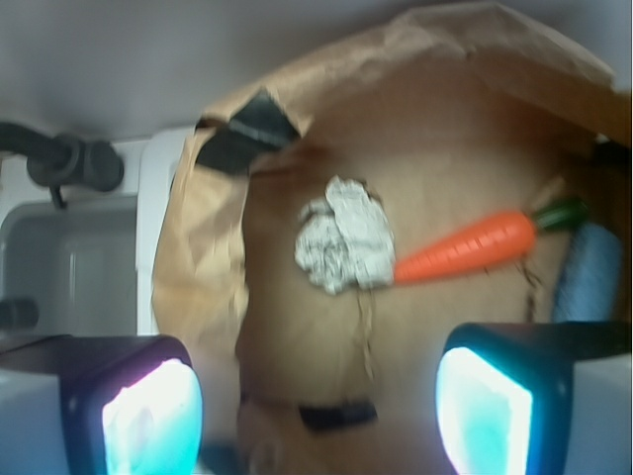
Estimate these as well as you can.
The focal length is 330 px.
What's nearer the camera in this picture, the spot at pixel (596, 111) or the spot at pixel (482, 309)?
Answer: The spot at pixel (596, 111)
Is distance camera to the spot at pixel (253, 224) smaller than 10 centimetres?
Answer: No
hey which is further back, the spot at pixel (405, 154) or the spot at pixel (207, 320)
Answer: The spot at pixel (405, 154)
